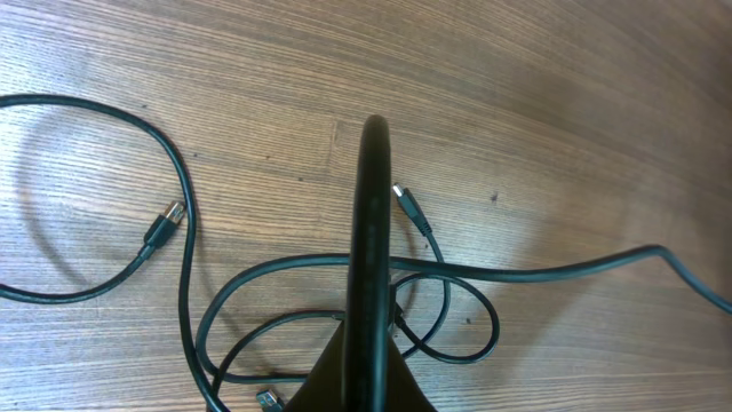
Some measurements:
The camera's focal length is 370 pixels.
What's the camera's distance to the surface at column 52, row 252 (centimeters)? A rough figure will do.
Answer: 23
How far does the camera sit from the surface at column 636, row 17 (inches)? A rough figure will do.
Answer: 17
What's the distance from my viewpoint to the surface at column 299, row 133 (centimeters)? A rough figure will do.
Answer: 28
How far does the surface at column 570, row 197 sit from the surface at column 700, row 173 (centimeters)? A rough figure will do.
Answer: 26
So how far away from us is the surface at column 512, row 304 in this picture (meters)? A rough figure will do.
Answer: 0.38
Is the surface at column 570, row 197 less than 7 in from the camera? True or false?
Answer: False.
